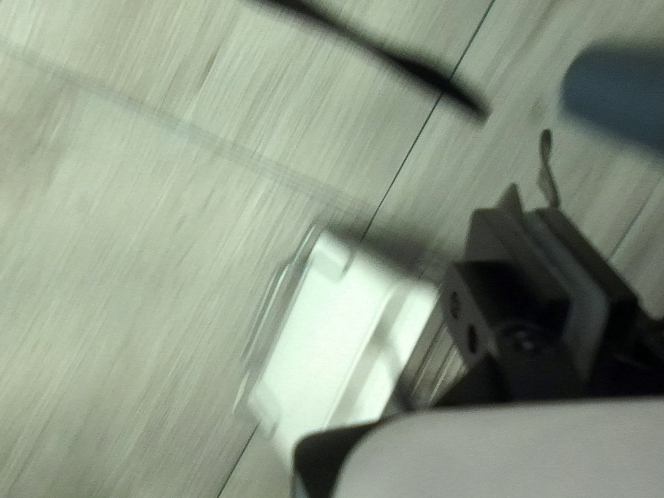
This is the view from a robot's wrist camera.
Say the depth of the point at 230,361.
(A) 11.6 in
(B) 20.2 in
B
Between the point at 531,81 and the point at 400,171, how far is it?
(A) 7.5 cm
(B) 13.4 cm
B
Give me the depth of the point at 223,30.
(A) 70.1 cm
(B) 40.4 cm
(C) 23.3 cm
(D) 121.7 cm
B
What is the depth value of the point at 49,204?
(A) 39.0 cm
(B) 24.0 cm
A
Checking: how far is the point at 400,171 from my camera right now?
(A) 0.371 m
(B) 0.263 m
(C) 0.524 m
C
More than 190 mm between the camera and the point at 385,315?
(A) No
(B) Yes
B
